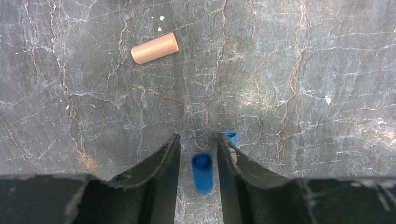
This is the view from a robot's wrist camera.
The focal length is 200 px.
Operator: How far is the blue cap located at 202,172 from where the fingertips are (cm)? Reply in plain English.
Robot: The blue cap located at 202,172 is 3.3 cm away.
